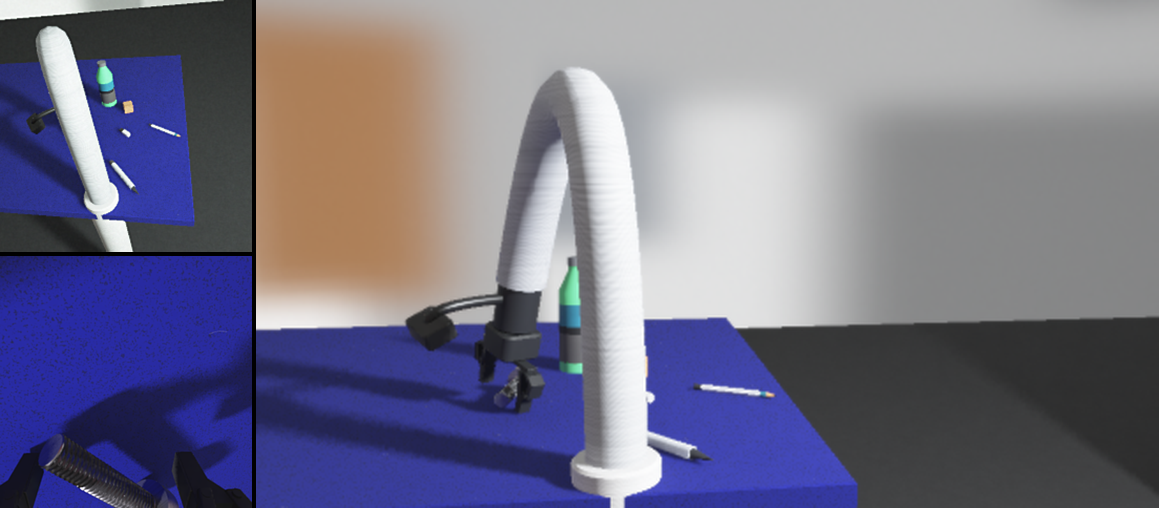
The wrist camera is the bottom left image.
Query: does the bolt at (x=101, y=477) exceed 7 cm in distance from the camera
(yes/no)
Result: yes
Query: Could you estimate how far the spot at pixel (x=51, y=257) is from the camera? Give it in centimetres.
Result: 9.3 cm
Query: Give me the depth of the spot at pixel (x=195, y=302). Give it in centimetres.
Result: 12.4 cm
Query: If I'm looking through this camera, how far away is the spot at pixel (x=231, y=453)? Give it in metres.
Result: 0.192 m
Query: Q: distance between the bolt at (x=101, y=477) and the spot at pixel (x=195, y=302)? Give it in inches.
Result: 4.4 in
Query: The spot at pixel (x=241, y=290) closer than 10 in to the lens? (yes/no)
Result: yes
